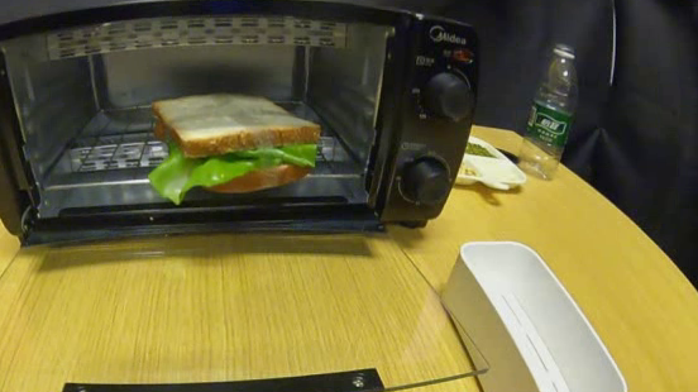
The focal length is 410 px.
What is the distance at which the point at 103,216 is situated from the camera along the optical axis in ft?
0.792

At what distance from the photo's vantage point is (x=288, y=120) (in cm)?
27.6

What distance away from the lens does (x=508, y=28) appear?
68.8 cm

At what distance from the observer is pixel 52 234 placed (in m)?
0.227

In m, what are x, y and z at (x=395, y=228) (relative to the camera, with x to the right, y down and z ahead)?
(0.039, 0.029, 0.338)

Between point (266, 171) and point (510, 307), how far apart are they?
0.200 meters

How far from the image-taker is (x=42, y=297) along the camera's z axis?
19.8 cm

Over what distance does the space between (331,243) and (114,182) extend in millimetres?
174

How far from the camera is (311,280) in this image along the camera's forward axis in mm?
264

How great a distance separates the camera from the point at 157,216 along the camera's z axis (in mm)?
255

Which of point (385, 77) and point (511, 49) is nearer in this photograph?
point (385, 77)

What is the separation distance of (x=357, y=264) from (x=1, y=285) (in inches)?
10.24

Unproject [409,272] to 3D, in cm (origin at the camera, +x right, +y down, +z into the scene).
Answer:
(4.5, 6.1, 28.9)

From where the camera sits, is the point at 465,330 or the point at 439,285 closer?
the point at 465,330

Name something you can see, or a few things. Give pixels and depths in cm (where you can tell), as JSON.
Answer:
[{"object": "sandwich", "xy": [233, 143], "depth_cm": 24.2}, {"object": "water bottle", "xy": [549, 113]}, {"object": "white rectangular tray", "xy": [534, 345], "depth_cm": 23.7}, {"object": "black electric oven", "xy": [435, 133], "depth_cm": 27.0}]

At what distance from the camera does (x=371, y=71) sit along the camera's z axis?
0.269 m

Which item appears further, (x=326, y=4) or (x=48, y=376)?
(x=326, y=4)

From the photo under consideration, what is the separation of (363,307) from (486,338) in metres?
0.082
